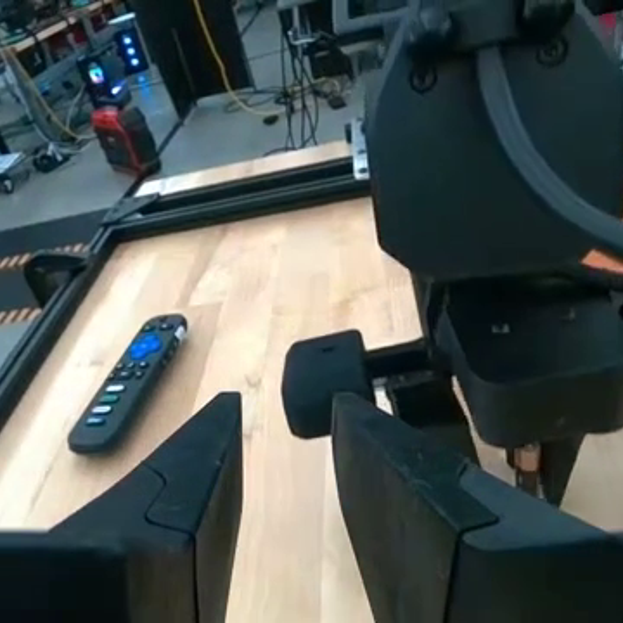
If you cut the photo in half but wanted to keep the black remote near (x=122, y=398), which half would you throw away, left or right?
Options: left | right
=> right
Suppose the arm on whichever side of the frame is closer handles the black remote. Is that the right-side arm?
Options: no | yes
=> no
